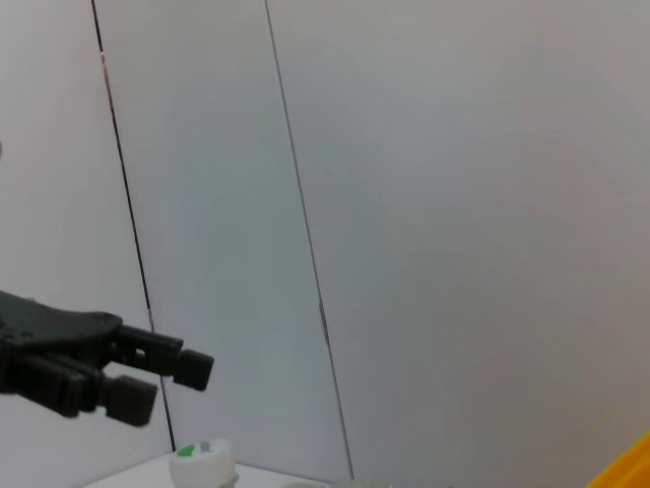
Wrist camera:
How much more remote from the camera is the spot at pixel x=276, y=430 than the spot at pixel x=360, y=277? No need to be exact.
14 cm
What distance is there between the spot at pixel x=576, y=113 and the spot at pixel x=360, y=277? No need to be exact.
27 cm
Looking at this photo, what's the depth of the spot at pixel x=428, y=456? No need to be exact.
61 cm
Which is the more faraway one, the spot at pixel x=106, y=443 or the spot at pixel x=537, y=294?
the spot at pixel x=106, y=443
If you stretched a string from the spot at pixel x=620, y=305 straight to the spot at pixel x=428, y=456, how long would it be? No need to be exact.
25 cm
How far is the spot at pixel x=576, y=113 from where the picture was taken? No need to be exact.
46 cm
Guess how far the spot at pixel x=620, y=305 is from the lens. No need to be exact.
46 cm
